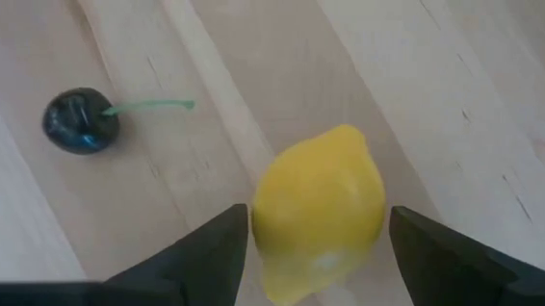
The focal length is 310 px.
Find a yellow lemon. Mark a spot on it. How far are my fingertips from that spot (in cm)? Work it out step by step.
Where the fingertips would meet: at (325, 226), depth ≈ 10.9 cm
Yellow lemon: at (318, 214), depth ≈ 9.5 cm
Ahead = object depth - fingertip depth = 9.5 - 10.9 = -1.4 cm
Right of the fingertips ≈ -0.4 cm
Down from the fingertips ≈ -0.6 cm
Total distance = √(ahead² + right² + down²) = √((-1.4)² + (-0.4)² + (-0.6)²) = 1.6 cm
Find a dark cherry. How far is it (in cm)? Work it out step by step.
Position in the image: (78, 119)
Opposite edges: (64, 93), (96, 152)
Span in the image = √((96 - 64)² + (152 - 93)²) = 67 px
Actual span ≈ 2.4 cm
Distance from the camera = focal length · actual span / span in the image = 310 · 2.4 / 67 = 11.1 cm
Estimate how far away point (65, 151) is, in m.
0.129
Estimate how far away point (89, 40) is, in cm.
13.0
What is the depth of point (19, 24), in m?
0.131
